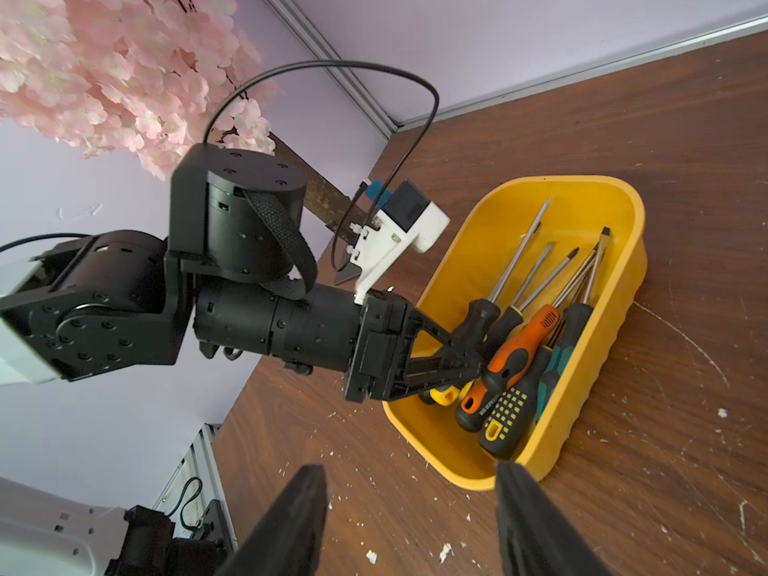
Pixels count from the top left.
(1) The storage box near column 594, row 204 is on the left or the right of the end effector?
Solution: right
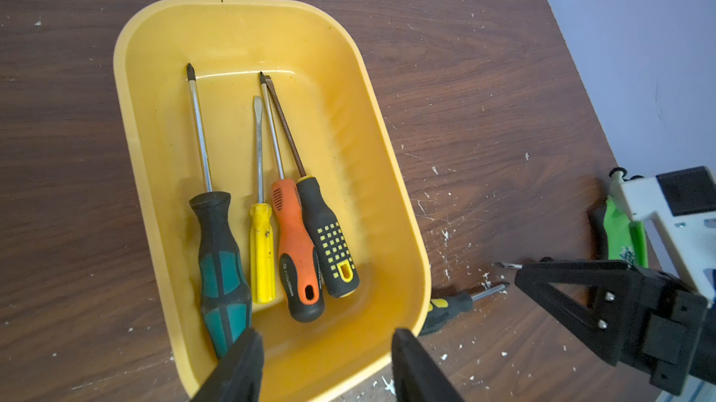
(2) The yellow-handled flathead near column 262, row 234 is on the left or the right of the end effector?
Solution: left
